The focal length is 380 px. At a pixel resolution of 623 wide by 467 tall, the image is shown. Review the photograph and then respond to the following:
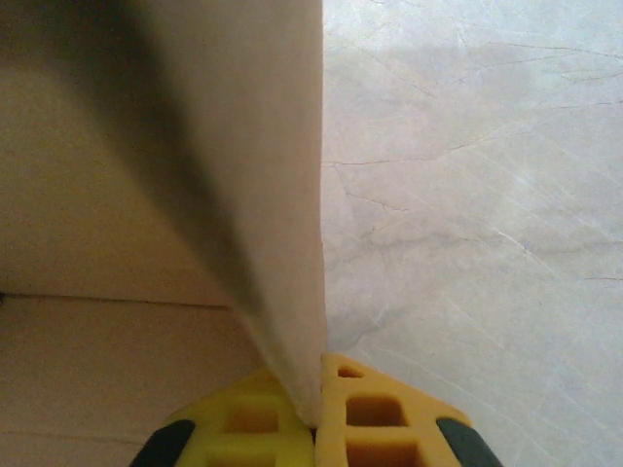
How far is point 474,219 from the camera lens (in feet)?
0.504

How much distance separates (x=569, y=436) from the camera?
12.0 cm

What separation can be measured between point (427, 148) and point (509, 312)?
0.078 metres

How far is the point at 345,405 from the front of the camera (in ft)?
0.227

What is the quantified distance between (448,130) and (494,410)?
115mm

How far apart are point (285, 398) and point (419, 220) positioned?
0.109 meters

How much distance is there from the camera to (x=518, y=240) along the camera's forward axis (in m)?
0.146

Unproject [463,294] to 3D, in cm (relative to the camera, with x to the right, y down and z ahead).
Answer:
(5.9, 2.2, 14.4)

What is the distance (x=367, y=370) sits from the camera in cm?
8.1

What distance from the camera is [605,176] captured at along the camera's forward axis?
0.481 ft

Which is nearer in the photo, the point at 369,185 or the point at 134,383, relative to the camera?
the point at 134,383

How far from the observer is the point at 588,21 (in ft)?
0.572

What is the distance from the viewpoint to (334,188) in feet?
0.577

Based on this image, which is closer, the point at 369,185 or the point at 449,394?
the point at 449,394

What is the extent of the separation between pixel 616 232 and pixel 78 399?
0.687 ft

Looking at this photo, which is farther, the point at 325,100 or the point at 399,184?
the point at 325,100

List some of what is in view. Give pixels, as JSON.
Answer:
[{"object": "paper box", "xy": [196, 146]}]

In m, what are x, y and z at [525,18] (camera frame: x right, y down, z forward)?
(0.106, -0.105, 0.184)
